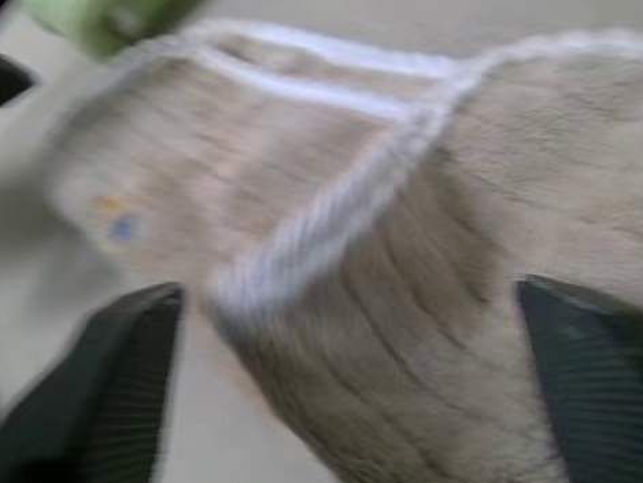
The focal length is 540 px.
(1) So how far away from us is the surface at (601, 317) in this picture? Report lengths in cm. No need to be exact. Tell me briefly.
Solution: It's about 8 centimeters away.
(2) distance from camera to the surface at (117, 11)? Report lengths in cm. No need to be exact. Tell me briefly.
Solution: It's about 30 centimeters away.
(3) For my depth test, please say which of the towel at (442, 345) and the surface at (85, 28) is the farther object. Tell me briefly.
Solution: That would be the surface at (85, 28).
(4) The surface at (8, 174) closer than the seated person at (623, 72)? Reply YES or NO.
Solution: The camera can't see the seated person from here.
